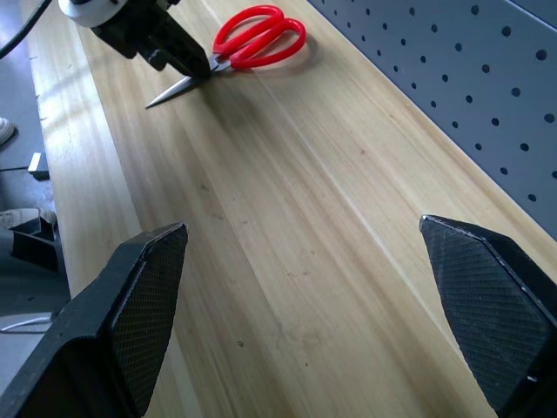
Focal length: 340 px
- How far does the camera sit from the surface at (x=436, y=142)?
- The surface at (x=436, y=142) has a depth from the camera of 25.7cm.
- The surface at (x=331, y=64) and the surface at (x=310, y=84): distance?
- In the real scene, the surface at (x=331, y=64) and the surface at (x=310, y=84) are separated by 3.1cm, point to point.
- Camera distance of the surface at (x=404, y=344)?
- The surface at (x=404, y=344) has a depth from the camera of 19.3cm.
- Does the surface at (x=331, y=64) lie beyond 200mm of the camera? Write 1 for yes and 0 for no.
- 1
